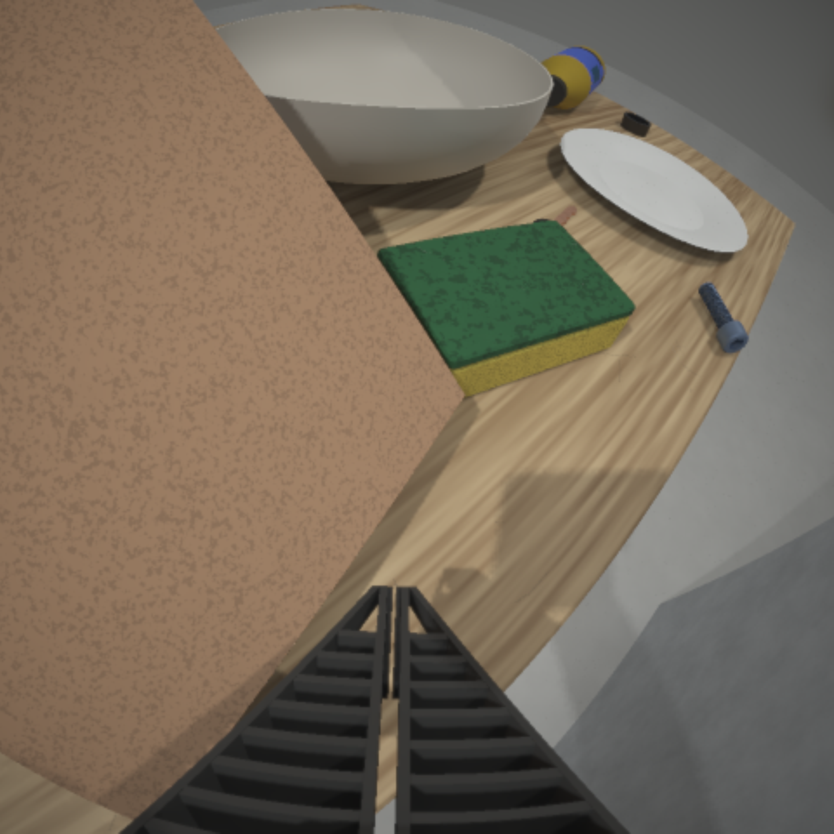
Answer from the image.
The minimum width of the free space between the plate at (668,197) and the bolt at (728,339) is 4 cm.
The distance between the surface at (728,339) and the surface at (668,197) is 17 cm.
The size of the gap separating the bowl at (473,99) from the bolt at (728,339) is 14 cm.
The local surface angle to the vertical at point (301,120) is 4 deg.
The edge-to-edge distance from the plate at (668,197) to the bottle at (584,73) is 4 cm.
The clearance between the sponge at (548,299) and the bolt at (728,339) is 8 cm.
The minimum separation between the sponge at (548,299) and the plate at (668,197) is 9 cm.
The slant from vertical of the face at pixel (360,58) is 37 deg.
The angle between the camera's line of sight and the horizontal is 56 deg.
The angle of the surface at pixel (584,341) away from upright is 1 deg.
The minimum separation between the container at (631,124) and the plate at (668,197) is 6 cm.
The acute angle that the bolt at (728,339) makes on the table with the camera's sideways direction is 86 deg.
